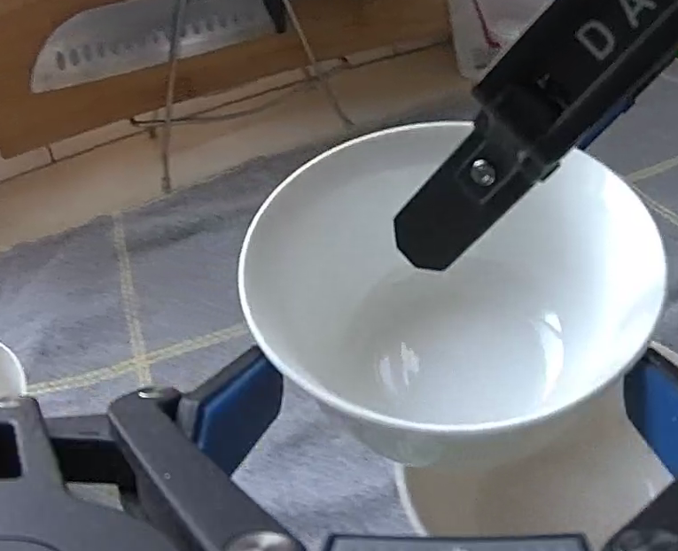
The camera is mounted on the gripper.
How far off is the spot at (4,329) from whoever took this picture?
roughly 0.362 m
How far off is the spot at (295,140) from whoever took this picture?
roughly 0.485 m
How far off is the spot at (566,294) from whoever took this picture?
roughly 0.169 m
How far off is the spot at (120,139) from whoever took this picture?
roughly 0.545 m
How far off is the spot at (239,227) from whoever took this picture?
roughly 0.405 m
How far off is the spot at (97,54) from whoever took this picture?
roughly 0.420 m
